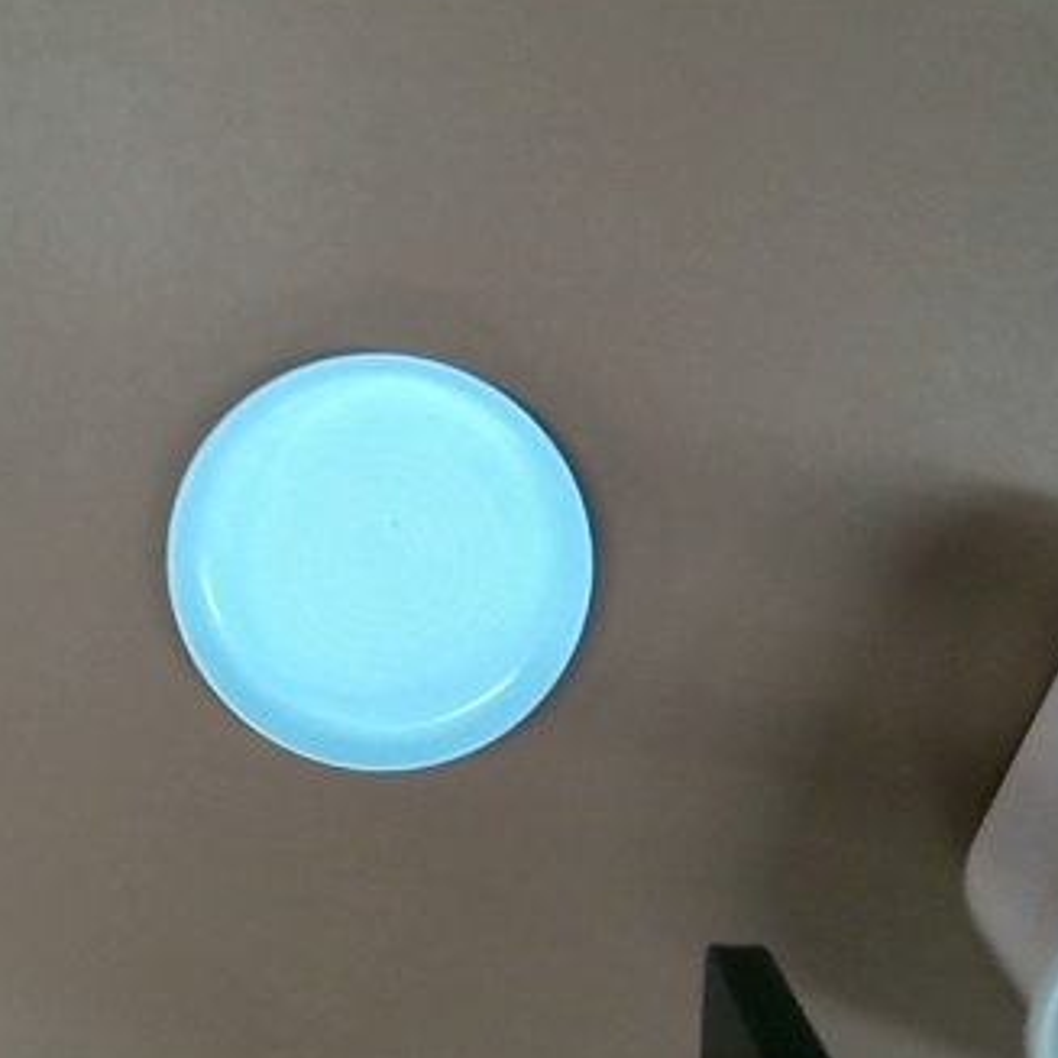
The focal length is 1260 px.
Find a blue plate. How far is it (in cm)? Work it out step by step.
Location: (380, 564)
Edges: (166, 562), (593, 562)
Span in pixels = 593 - 166 = 427 px
Real span ~ 18.8 cm
Depth = focal length * real span / span in pixels = 1260 * 18.8 / 427 = 55.5 cm
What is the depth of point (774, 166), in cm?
53.3
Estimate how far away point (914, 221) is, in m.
0.534
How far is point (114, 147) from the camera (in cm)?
54.3
